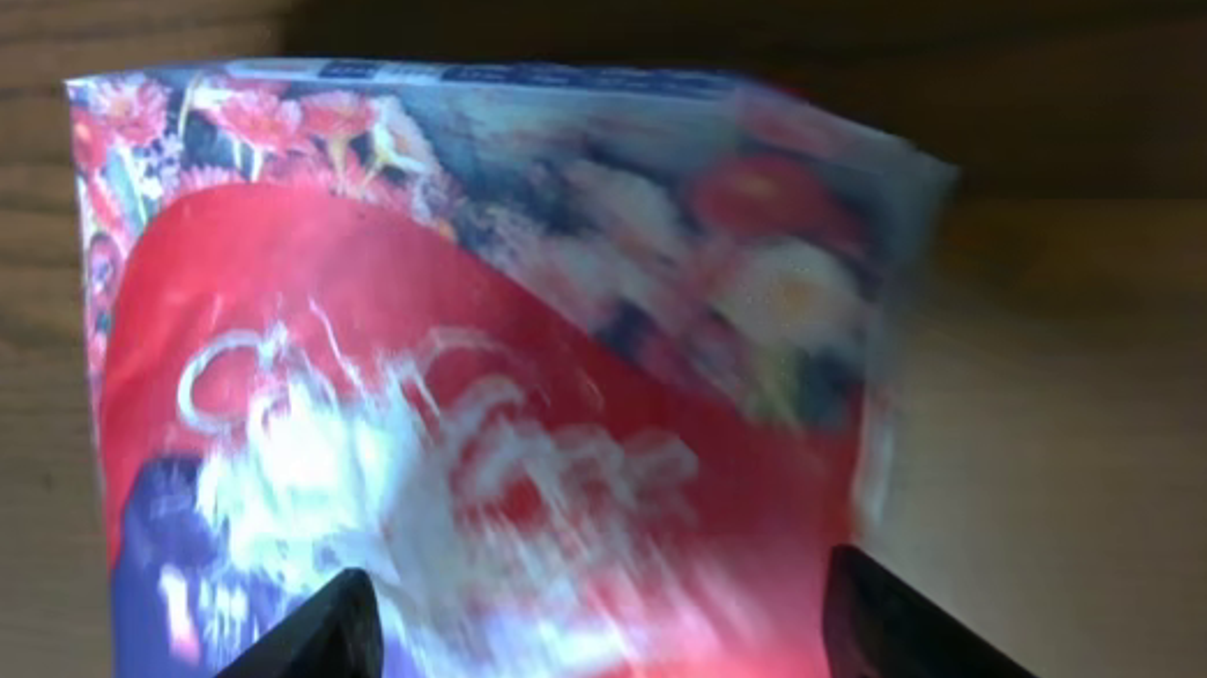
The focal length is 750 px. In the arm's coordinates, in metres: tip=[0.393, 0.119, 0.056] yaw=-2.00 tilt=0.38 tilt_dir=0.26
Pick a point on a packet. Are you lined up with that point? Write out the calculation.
Packet: at (486, 290)
Spot straight below the gripper: (608, 572)
Error right in the image ≈ -0.019 m
Error up in the image ≈ 0.041 m
Image right, in the arm's axes = (cos(yaw), sin(yaw)) = (cos(-2.00), sin(-2.00)) = (-0.416, -0.909)
Image up, in the arm's axes = (-sin(yaw), cos(yaw)) = (0.909, -0.416)
Move = error right · image right + error up · image up = -0.019 · (-0.416, -0.909) + 0.041 · (0.909, -0.416) = (0.045, 0.000) m
New position = tip + move = (0.393, 0.119) + (0.045, 0.000) = (0.438, 0.119) m
Length of the move = √(0.045² + 0.000²) = 0.045 m
Lined up (within 0.02 m)? 0.045 ≥ 0.02, so no
